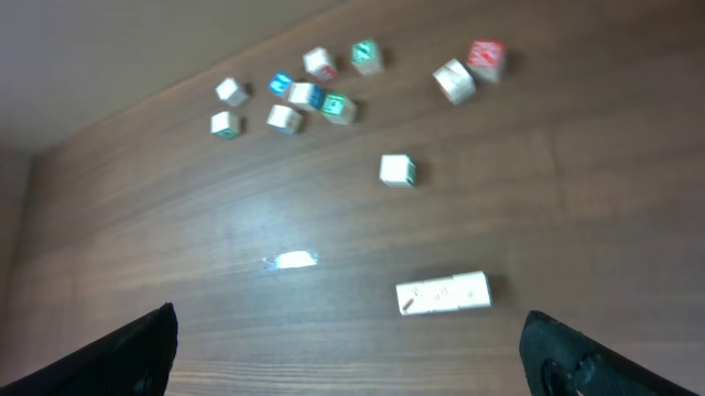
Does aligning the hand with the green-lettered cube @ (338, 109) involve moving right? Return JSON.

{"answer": false}

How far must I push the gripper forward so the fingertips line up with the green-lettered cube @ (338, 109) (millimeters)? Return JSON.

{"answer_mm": 400}

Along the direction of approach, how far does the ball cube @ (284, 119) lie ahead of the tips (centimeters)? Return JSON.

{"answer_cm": 43.2}

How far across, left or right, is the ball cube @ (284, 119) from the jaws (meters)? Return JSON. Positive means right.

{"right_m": -0.094}

